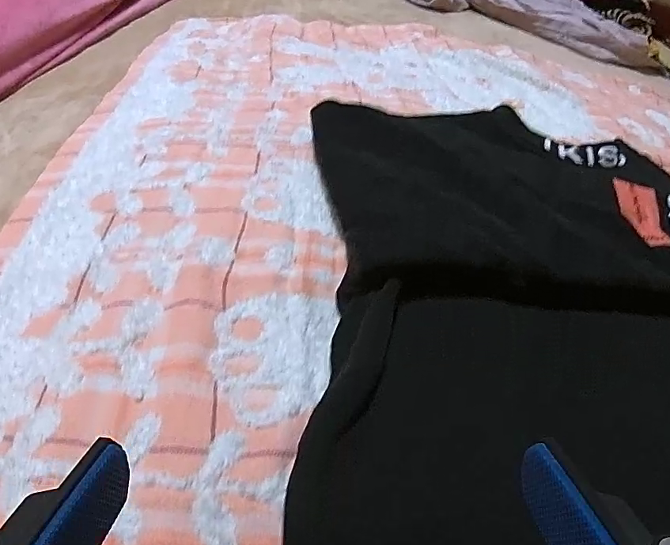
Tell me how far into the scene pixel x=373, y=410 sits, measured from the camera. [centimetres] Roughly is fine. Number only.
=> 17
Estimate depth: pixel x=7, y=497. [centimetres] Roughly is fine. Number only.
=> 14
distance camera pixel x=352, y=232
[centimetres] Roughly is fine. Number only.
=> 25
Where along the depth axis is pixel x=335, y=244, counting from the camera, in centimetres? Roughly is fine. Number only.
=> 27
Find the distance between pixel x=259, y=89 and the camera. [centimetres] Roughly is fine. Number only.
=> 42
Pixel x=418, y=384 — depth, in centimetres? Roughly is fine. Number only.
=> 19
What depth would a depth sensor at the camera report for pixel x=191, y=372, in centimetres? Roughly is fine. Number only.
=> 19
